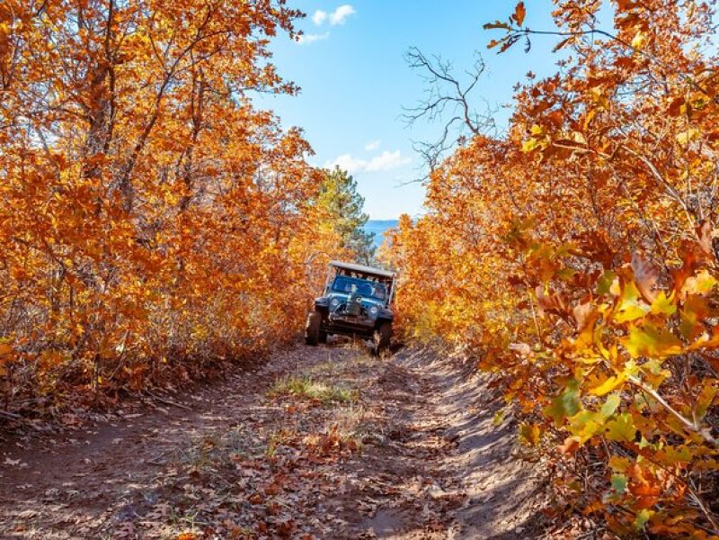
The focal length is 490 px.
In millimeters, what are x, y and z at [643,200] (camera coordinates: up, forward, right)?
(498, 3506, 2034)

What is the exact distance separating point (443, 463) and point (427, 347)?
10.9 meters

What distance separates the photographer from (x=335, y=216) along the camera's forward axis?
125 ft

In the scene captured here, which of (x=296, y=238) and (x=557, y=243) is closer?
(x=557, y=243)

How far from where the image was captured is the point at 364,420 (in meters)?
6.21

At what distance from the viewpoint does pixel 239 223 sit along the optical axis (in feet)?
31.4

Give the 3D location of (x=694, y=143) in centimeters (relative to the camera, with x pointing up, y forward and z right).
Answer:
(95, 367, 251)

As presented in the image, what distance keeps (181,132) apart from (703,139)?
8.06 meters

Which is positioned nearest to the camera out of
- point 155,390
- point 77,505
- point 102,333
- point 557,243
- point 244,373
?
point 77,505

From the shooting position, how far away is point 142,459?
452 centimetres

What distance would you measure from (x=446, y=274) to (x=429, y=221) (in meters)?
1.54

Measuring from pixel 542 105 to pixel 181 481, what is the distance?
367 cm

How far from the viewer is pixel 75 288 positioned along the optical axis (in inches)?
223

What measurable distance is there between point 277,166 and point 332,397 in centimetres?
722

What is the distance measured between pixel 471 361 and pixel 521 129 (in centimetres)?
606

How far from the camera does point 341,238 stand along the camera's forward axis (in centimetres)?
3631

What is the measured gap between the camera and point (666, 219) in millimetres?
4031

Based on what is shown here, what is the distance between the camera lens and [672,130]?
3.49 meters

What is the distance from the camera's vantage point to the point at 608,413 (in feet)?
3.69

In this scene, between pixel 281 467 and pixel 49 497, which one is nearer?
pixel 49 497

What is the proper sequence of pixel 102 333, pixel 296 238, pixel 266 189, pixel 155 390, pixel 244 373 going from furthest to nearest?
pixel 296 238, pixel 266 189, pixel 244 373, pixel 155 390, pixel 102 333

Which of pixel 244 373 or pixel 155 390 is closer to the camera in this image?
pixel 155 390

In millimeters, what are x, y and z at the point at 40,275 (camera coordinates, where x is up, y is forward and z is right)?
(-66, 5527, -3591)
